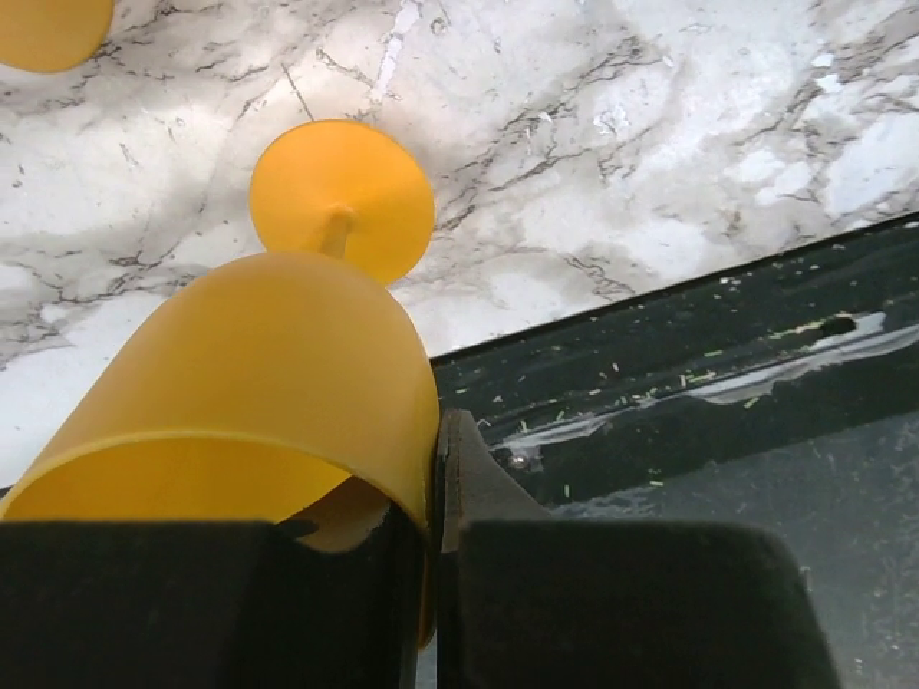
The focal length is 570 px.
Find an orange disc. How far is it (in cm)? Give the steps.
Location: (336, 190)
Edges: (255, 168), (433, 222)
Span in the image = sqrt((433 - 255)**2 + (222 - 168)**2) = 186 px
Real span ~ 7.2 cm
Distance from the camera = focal length * real span / span in the image = 570 * 7.2 / 186 = 22.1 cm
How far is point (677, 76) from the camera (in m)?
0.238
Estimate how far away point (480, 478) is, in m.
0.095
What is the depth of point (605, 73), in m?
0.237
